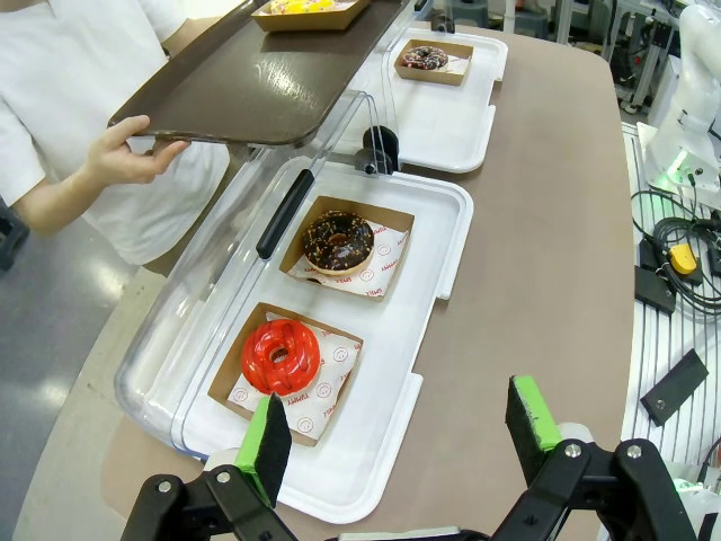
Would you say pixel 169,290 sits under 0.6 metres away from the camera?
Yes

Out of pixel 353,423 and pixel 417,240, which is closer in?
Pixel 353,423

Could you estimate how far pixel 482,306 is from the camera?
0.489 metres

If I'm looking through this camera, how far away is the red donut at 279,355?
0.453 metres

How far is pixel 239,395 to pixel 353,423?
0.137 metres

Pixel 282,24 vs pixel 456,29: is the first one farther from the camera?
No

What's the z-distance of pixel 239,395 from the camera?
0.450 metres

